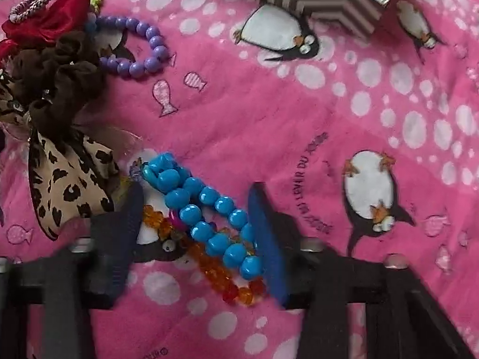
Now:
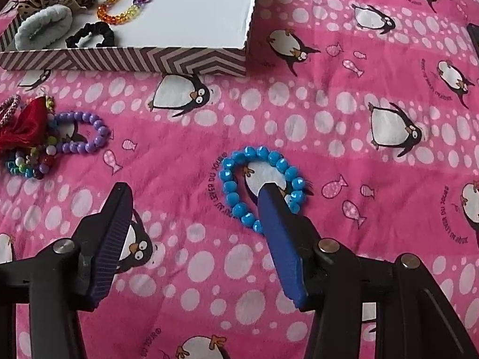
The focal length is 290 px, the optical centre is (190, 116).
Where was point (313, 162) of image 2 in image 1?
[424, 181]
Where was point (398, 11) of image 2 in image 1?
out of view
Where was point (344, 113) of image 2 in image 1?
[463, 131]
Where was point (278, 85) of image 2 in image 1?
[402, 66]
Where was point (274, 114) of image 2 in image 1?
[394, 102]
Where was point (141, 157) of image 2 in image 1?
[209, 103]
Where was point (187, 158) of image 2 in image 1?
[275, 125]
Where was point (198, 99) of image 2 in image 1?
[304, 49]
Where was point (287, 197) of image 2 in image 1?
[387, 219]
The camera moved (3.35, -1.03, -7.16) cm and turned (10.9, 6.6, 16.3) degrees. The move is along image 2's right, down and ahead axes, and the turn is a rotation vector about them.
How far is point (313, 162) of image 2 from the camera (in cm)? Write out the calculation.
In image 1: (424, 181)
Lens distortion: too large to triangulate
Depth by eye ≈ 20.0 cm
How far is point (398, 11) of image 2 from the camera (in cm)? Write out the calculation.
In image 1: out of view, so can't triangulate
Depth by eye ≈ 26.2 cm
